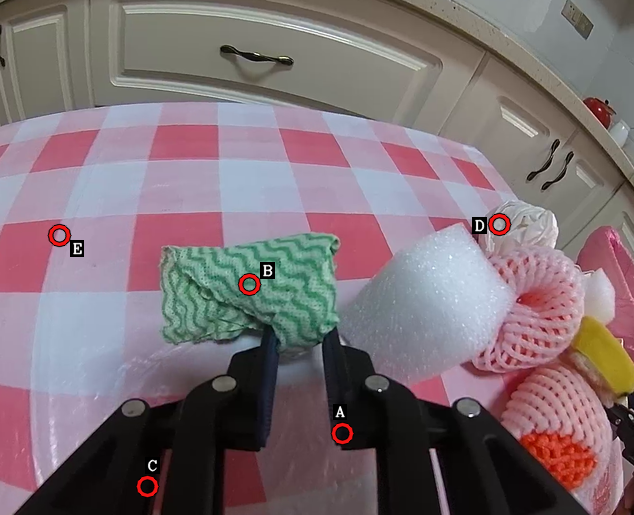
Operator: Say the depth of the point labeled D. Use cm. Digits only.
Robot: 22.3
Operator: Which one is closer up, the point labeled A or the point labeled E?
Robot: point labeled A
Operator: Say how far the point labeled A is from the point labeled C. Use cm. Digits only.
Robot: 5.3
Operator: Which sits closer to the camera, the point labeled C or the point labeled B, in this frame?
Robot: point labeled C
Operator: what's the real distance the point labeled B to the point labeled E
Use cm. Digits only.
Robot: 13.8
